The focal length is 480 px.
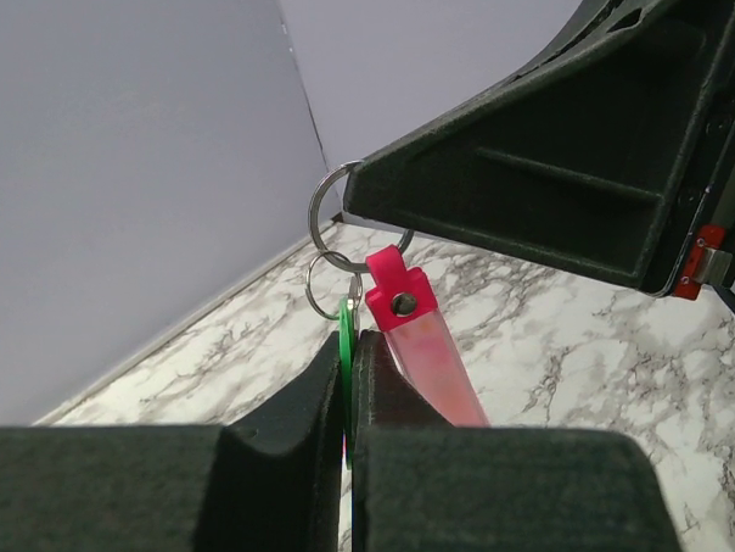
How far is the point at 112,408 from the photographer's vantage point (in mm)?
604

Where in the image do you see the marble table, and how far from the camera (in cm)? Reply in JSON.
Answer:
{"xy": [568, 350], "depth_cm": 50.3}

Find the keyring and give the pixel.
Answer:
(392, 280)

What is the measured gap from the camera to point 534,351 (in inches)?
20.21

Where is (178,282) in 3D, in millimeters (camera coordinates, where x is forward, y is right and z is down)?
(745, -294, 10)

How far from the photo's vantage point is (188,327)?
0.727 metres

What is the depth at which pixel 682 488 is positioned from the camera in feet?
1.170

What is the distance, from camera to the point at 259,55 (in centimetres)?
77.2

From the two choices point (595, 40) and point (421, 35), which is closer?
point (595, 40)

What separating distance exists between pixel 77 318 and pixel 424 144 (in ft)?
2.204

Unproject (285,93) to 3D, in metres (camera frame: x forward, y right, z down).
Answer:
(0.822, -0.141, -0.312)

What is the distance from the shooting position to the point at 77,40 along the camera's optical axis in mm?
584

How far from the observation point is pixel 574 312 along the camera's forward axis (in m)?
0.551

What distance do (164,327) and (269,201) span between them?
0.272 m

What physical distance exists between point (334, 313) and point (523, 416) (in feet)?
0.983

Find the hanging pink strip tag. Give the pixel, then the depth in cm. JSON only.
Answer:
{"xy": [425, 362], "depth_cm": 14.1}

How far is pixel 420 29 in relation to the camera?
65.2 centimetres

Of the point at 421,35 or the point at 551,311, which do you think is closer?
the point at 551,311

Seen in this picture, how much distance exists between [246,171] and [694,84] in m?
0.747

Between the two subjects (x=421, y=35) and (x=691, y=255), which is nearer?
(x=691, y=255)

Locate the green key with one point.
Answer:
[344, 325]
